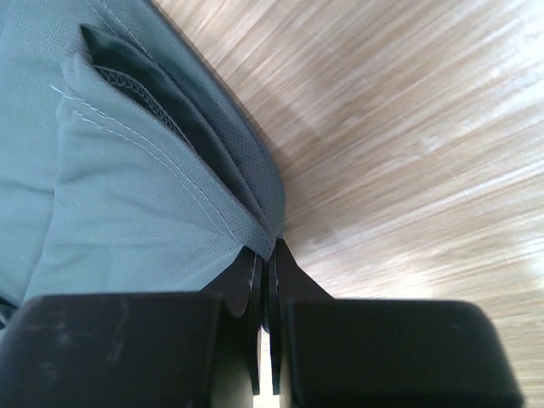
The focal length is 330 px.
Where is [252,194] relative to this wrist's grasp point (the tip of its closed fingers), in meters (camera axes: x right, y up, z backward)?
(-0.006, 0.022, 0.008)

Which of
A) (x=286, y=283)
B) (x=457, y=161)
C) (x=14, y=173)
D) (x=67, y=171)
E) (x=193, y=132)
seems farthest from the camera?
(x=14, y=173)

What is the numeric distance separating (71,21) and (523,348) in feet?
0.760

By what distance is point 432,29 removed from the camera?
0.093 m

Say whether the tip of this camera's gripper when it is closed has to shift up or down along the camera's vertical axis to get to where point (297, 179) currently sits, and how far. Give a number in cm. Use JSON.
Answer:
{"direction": "up", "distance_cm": 2.8}

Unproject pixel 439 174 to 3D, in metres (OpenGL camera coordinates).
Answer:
(0.057, 0.010, -0.114)

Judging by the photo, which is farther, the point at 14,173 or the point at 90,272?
the point at 90,272

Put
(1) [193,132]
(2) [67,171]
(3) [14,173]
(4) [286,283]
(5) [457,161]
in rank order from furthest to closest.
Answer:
(3) [14,173], (2) [67,171], (1) [193,132], (5) [457,161], (4) [286,283]

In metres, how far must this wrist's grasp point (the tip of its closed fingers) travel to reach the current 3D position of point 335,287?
0.043

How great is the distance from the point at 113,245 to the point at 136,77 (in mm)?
109

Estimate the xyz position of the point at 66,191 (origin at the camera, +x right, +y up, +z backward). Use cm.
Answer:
(-11.8, 0.7, -18.9)

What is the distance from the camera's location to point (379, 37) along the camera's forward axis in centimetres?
9.9

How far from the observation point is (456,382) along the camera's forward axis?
29 millimetres

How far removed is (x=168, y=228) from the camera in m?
0.174

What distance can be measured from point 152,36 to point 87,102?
0.158 feet

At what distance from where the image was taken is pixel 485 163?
4.20 inches

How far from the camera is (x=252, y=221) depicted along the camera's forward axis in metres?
0.139

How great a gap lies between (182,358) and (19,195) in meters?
0.246

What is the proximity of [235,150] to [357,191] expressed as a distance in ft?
0.168

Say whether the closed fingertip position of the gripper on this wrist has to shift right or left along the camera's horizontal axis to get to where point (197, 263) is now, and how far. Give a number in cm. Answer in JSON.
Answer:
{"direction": "left", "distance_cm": 3.8}

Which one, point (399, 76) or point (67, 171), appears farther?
point (67, 171)

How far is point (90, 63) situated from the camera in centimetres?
13.7

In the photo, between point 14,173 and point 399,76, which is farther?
point 14,173

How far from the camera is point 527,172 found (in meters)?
0.103

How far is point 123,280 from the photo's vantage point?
218 mm

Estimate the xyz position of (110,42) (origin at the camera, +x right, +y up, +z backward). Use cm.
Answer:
(-6.5, 6.4, -13.2)

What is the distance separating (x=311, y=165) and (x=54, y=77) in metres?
0.126
